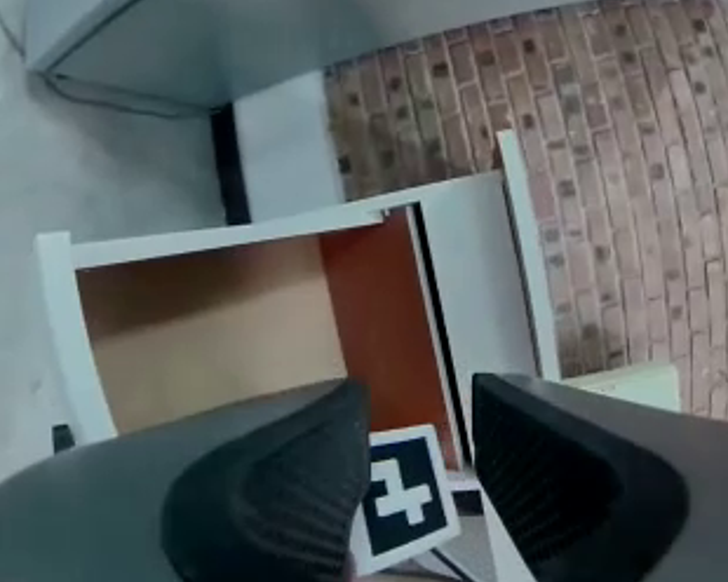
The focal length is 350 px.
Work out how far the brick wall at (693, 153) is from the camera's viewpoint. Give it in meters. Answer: approx. 0.589 meters
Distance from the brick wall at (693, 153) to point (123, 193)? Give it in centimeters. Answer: approx. 132.4 centimeters
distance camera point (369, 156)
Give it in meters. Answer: approx. 0.848 meters
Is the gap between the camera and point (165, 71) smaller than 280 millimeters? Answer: nope
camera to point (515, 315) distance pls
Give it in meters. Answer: approx. 0.312 meters
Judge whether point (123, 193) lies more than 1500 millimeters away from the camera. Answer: nope
